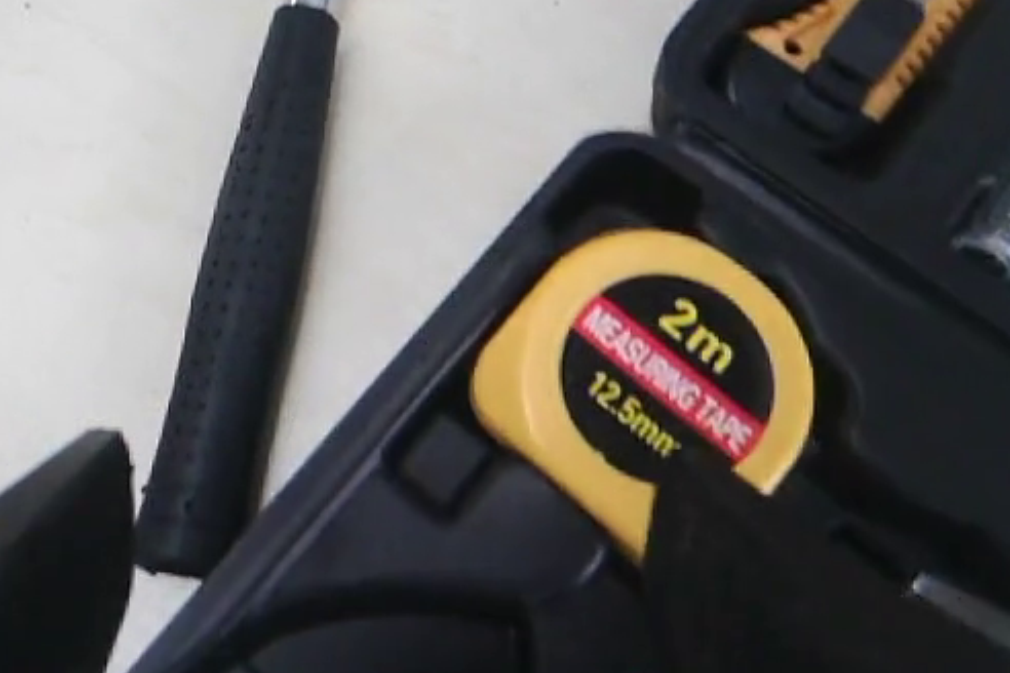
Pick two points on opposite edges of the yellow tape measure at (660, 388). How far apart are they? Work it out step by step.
Actual size ≈ 5.6 cm
Edge pixels: (541, 283), (774, 488)
Size in the image = √((774 - 541)² + (488 - 283)²) = 310 px
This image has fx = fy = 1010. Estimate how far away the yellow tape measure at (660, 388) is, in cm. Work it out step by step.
Distance = focal length · actual size / size in the image = 1010 · 5.6 / 310 = 18.2 cm
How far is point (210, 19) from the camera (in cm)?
25.9
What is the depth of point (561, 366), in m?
0.196
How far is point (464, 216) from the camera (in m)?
0.238
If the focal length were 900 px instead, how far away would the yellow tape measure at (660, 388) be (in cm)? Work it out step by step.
Distance = focal length · actual size / size in the image = 900 · 5.6 / 310 = 16.3 cm
